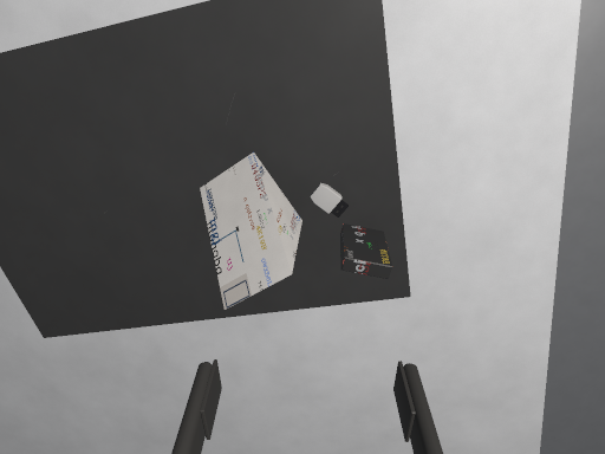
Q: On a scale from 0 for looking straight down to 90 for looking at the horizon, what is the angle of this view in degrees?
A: 26
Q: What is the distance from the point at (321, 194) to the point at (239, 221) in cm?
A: 7.2
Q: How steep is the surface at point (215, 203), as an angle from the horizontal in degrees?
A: 51
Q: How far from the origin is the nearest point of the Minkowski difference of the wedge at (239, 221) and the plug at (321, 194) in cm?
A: 1.9
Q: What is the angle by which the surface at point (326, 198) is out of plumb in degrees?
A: 89
